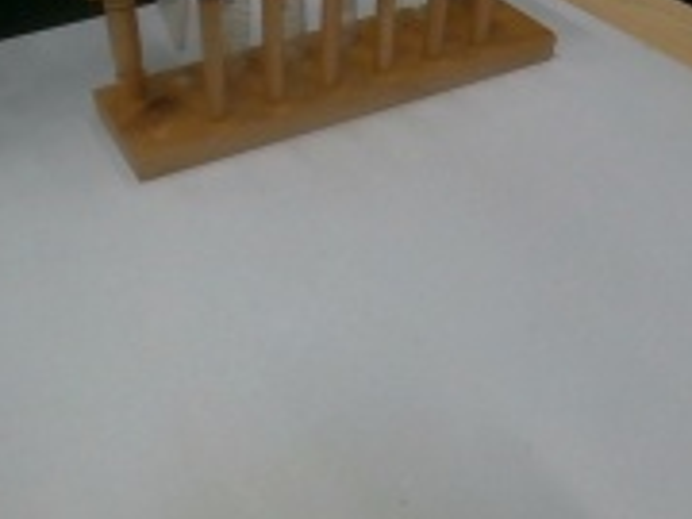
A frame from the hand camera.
[request] Using depth, how far is the surface at (274, 271) from the rack seen at (313, 63)? Report lengths in inches. A rough figure will do.
[reply] 6
[request] Measure how far the surface at (324, 55) and the surface at (247, 386) are from each other. Report lengths in inches. A rough figure will do.
[reply] 8
[request] Of the rack seen at (313, 63) and the surface at (570, 21), which is a longer way from the camera?
[reply] surface at (570, 21)
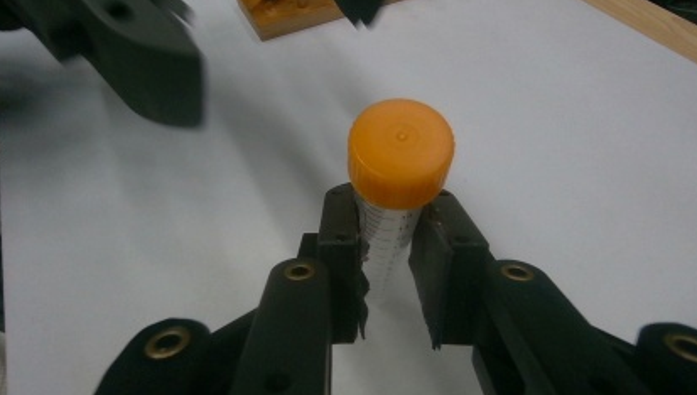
[request] Using depth, how far is the orange cap seen at (400, 152) from the surface at (318, 188)? Report lengths in inches. A rough figure will do.
[reply] 7
[request] Measure how far the surface at (198, 147) and the surface at (616, 264) are from each other. Report lengths in inches. A rough figure will do.
[reply] 11
[request] Of the orange cap seen at (400, 152) and the surface at (113, 174), which is a longer way from the camera?
[reply] surface at (113, 174)
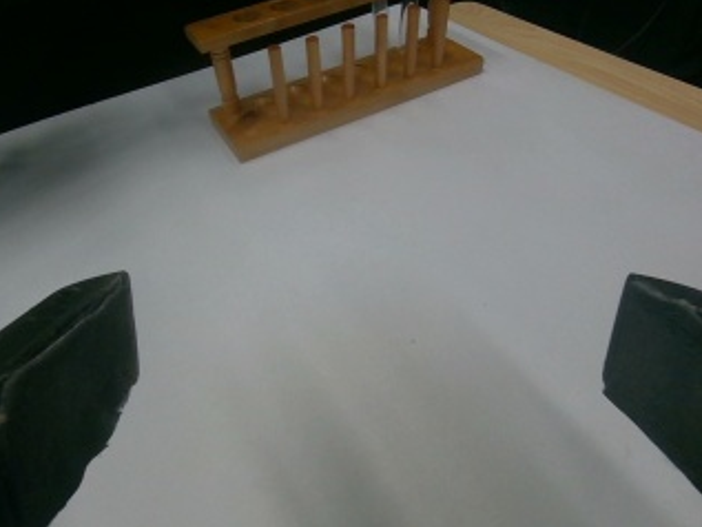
[request] Using depth, how far is the surface at (94, 226) from the surface at (109, 286)? Report lengths in inches. A rough figure will do.
[reply] 11
[request] Measure how far the surface at (696, 25) and the surface at (435, 67) are from each other. Report lengths in inches. A rough figure will do.
[reply] 52
[request] Of the surface at (109, 286) and the surface at (417, 149), which is a longer way from the camera?
[reply] surface at (417, 149)
